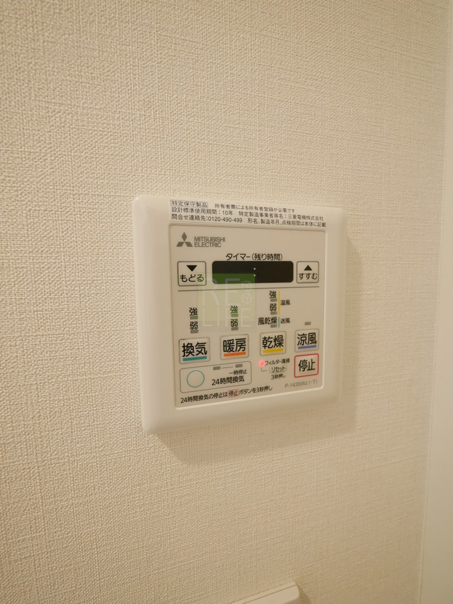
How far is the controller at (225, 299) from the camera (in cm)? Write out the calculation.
Edges: (197, 199), (197, 426)
True size ≈ 12.6 cm
Size in pixels = 426 - 199 = 227 px
Focal length ≈ 240 px
Distance from the camera = focal length × true size / size in pixels = 240 × 12.6 / 227 = 13.3 cm
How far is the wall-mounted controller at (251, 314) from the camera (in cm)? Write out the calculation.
Edges: (196, 199), (196, 426)
True size ≈ 12.6 cm
Size in pixels = 426 - 199 = 227 px
Distance from the camera = focal length × true size / size in pixels = 240 × 12.6 / 227 = 13.3 cm
